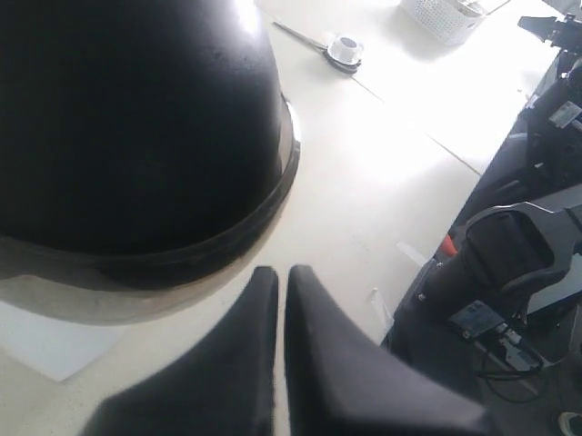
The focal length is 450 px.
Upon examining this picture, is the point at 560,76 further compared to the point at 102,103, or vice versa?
the point at 560,76

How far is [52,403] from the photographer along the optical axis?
1.362ft

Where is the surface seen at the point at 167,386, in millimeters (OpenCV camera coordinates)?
(-16, 25, 61)

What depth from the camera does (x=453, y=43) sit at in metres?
1.195

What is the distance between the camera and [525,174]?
131.7cm

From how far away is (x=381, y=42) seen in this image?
106.7 centimetres

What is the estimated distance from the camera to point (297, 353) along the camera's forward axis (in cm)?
9.6

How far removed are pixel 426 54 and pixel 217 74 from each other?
3.318 ft

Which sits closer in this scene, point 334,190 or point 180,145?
point 180,145

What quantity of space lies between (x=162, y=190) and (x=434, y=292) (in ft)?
1.551

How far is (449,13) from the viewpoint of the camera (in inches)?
45.79

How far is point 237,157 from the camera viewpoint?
22.6 centimetres

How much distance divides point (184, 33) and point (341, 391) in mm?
175

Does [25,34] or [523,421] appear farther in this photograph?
[523,421]

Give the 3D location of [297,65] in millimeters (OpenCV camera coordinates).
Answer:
(18, -262, 891)

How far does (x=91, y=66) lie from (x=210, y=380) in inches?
6.05

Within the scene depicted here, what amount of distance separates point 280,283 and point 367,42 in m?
1.032

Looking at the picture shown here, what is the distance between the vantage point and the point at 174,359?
1.556ft

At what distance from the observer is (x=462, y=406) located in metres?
0.058

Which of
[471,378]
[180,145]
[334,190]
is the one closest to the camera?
[180,145]

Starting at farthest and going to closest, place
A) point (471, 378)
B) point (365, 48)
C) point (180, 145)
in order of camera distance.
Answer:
point (365, 48) → point (471, 378) → point (180, 145)

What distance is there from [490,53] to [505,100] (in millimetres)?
214

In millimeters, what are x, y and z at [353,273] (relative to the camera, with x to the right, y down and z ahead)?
(90, 106, 622)
